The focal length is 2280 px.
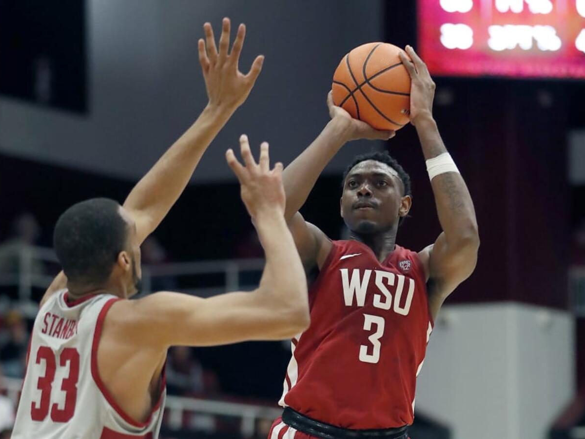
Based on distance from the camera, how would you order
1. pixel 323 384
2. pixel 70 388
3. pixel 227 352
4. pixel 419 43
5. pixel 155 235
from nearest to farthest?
pixel 70 388 < pixel 323 384 < pixel 419 43 < pixel 227 352 < pixel 155 235

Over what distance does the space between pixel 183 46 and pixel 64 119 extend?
8.21 feet

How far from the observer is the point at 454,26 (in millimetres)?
26937

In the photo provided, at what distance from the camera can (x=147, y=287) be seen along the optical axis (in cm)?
3600

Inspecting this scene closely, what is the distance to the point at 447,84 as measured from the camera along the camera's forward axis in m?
29.3

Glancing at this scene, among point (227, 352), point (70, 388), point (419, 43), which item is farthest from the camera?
point (227, 352)

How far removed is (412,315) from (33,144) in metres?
29.2

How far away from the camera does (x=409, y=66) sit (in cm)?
1048

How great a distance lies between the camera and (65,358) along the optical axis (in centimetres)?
763

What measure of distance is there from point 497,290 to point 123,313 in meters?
22.0

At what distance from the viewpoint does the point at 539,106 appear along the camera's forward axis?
30250mm

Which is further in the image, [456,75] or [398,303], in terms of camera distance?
[456,75]

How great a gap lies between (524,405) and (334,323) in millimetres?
19280

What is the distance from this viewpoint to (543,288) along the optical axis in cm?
3050

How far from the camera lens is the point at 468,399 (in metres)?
29.3

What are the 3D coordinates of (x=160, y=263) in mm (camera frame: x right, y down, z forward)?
(-2218, 739, 38219)

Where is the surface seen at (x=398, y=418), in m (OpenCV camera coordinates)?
(0.46, 0.87, 9.95)

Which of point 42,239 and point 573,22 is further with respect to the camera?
point 42,239

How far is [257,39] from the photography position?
37969 mm

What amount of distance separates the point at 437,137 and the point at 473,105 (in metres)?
19.2

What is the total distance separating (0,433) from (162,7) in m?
18.4

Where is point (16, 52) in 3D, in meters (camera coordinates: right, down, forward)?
(-4.84, -2.92, 40.00)
